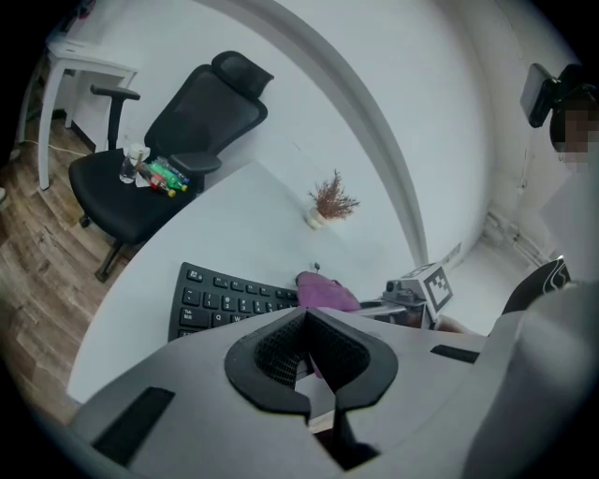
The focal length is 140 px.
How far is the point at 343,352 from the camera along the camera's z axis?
62mm

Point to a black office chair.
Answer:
(178,140)

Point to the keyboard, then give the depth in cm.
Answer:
[220, 300], 12.1 cm

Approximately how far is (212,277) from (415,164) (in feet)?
3.98

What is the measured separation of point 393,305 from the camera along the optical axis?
180 mm

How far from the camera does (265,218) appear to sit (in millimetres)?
365

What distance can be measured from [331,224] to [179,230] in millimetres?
1046

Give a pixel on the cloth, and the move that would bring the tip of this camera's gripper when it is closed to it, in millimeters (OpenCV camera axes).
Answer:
[328, 292], offset (29, 25, 88)

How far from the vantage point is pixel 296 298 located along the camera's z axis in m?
0.21

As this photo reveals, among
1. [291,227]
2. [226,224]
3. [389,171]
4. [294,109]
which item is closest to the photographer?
[226,224]

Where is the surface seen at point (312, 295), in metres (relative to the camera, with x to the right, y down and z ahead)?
(0.013, 0.081, 0.193)

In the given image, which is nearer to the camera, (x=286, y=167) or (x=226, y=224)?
(x=226, y=224)

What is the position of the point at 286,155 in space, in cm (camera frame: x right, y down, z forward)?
(-9.8, -50.6, 78.5)

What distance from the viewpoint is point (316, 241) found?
584mm

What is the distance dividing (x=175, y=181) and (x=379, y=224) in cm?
148.4

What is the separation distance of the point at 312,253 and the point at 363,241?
0.98 meters

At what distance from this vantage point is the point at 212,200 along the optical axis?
0.24m

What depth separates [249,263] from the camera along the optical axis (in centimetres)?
21.5

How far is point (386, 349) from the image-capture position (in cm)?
4.7

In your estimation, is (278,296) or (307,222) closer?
(278,296)
